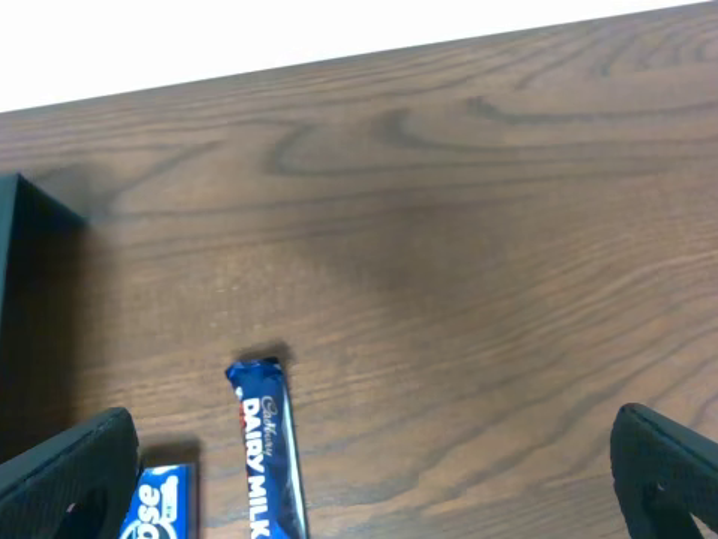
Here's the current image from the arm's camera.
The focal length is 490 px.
To be in line with the blue packet at (256, 376), the fingertips should slide 7 cm left.
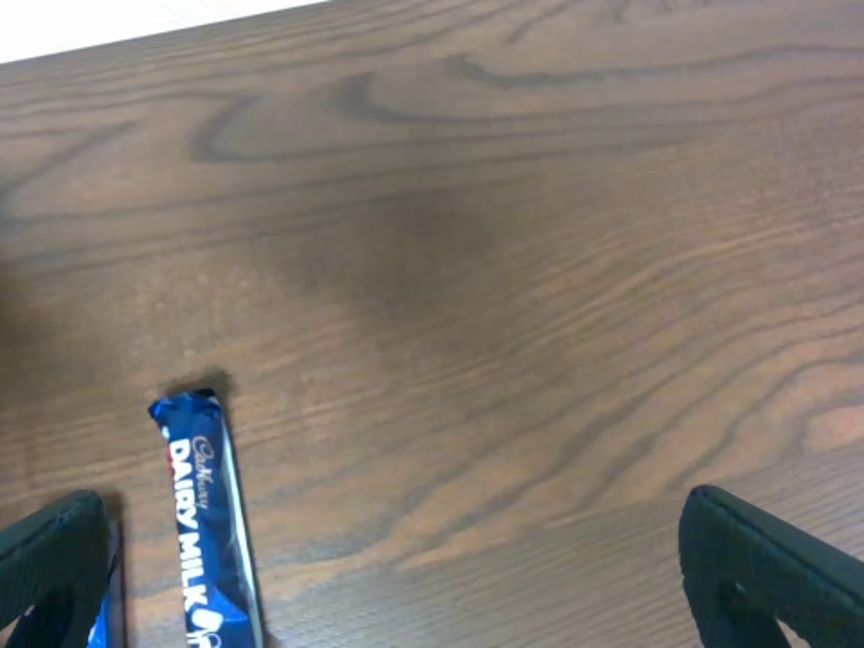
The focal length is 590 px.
To be in line with the blue packet at (220, 594), the fingertips should slide 7 cm left.
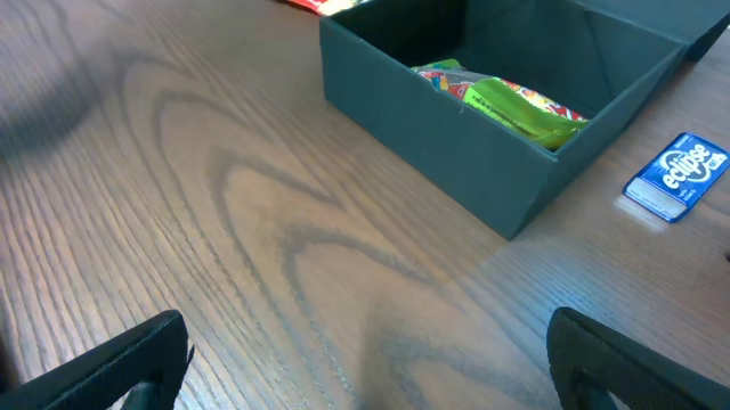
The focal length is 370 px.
To be in line with the blue packet, the fingertips should slide 21 cm right.
